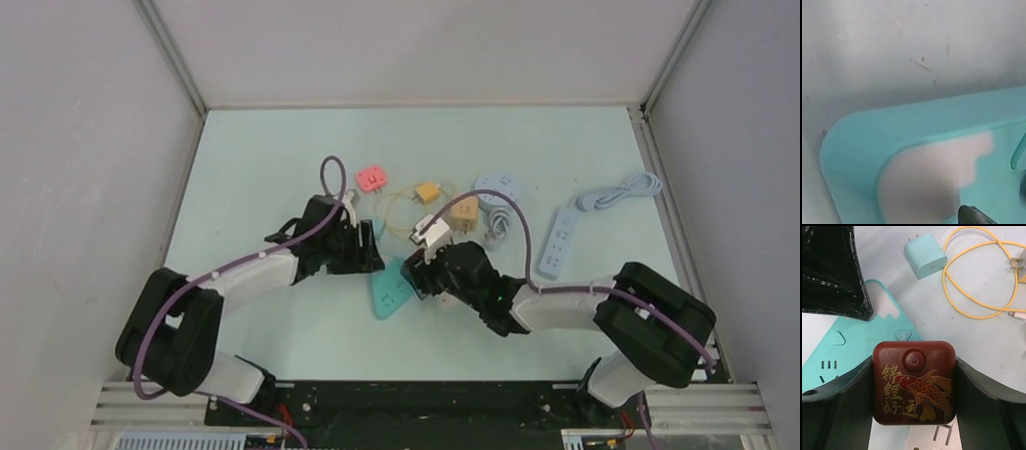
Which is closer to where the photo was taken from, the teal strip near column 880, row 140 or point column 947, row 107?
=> The teal strip near column 880, row 140
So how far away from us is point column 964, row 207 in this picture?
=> 5.6 inches
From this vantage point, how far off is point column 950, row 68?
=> 7.7 inches
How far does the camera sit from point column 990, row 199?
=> 6.4 inches
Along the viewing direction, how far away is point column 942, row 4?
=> 7.4 inches
